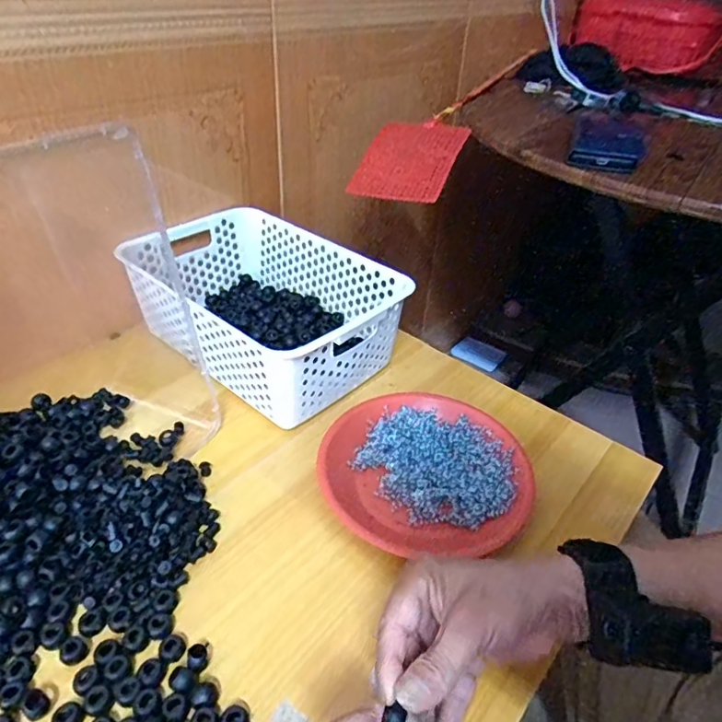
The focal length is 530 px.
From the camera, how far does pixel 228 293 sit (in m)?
0.743

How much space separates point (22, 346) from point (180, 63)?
362 millimetres

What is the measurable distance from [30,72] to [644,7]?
125.7cm

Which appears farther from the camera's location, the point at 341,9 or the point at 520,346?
the point at 520,346

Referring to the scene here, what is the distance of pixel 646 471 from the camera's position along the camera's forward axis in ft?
1.749

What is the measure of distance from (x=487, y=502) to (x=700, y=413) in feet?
2.254

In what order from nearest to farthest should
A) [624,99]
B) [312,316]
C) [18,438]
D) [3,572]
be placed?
1. [3,572]
2. [18,438]
3. [312,316]
4. [624,99]

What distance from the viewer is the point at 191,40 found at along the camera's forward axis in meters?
0.593

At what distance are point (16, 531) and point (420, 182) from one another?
550mm

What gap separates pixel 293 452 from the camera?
54.8 cm

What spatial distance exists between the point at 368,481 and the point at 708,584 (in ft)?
0.897

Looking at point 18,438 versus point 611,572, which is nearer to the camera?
point 611,572

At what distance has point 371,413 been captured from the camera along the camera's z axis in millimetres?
556

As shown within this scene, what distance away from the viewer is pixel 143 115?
590 mm

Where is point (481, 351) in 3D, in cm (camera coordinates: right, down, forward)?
(34.8, -2.8, 154.5)

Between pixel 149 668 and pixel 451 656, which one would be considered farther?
pixel 149 668

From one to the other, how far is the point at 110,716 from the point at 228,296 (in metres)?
0.510

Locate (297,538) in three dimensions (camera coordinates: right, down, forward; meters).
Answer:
(-0.055, 0.154, 0.461)

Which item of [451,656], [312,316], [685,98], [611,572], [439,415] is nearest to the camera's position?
[451,656]

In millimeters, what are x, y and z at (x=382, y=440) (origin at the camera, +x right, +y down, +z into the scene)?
(21, 78, 524)

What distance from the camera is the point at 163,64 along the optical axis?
57.8 cm

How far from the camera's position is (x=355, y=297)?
66.0 cm

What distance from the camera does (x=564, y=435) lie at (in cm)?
59.3
